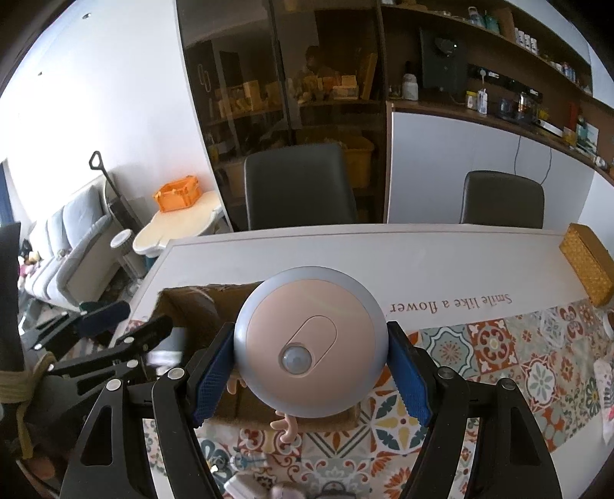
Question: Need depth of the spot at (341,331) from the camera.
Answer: 91mm

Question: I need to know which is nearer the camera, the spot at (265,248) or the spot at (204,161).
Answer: the spot at (265,248)

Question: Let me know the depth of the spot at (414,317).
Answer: 372mm

